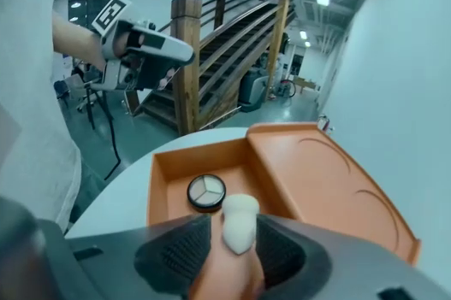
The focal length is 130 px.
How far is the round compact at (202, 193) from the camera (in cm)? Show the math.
Actual span ≈ 4.7 cm
Edge pixels: (187, 193), (225, 193)
Span in the image = 225 - 187 = 38 px
Distance = focal length * actual span / span in the image = 130 * 4.7 / 38 = 16.1 cm
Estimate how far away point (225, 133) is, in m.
0.295
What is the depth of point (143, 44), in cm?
12.2
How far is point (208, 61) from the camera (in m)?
0.997
